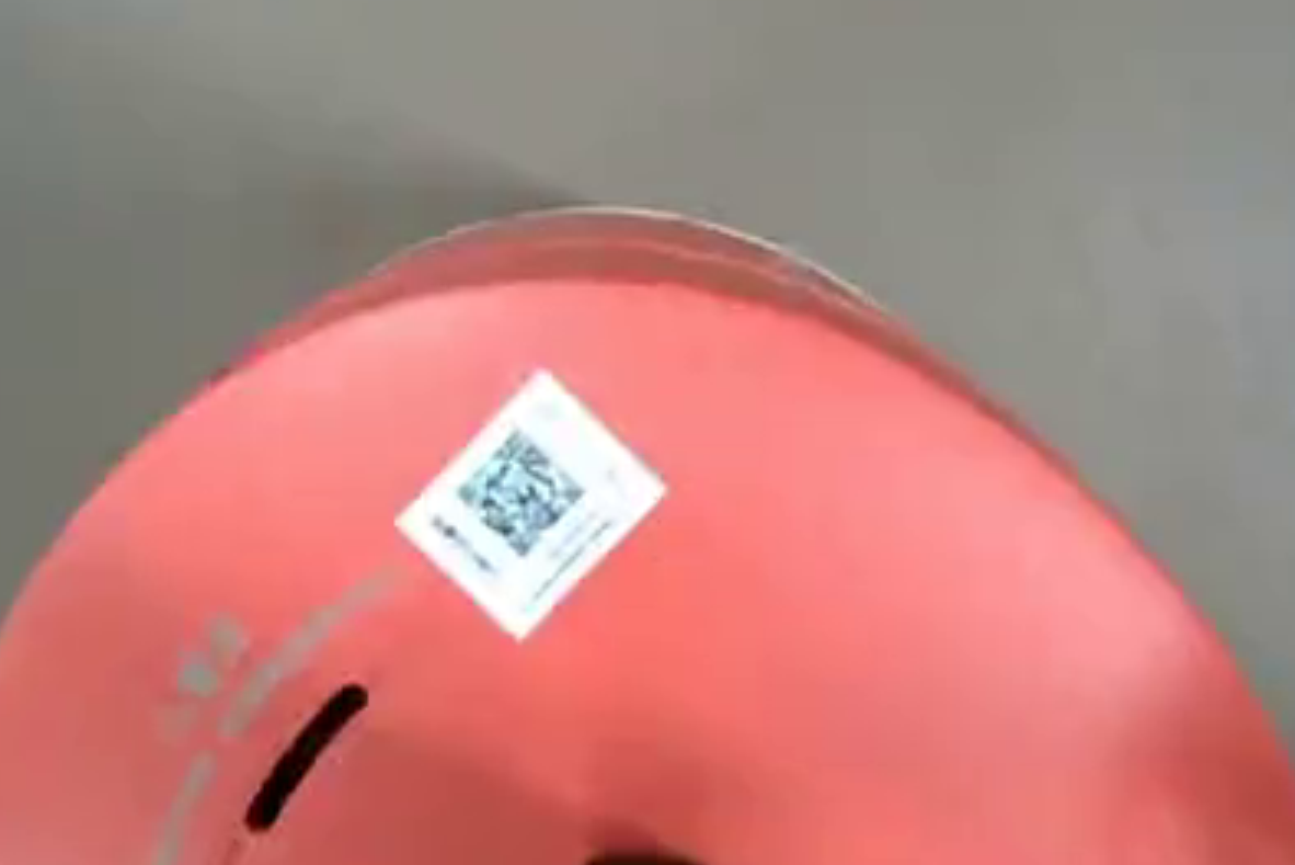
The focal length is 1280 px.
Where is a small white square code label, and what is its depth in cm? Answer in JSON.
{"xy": [530, 498], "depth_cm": 14.5}
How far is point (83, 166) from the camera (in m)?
0.31
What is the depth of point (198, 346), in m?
0.32
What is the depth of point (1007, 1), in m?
0.31
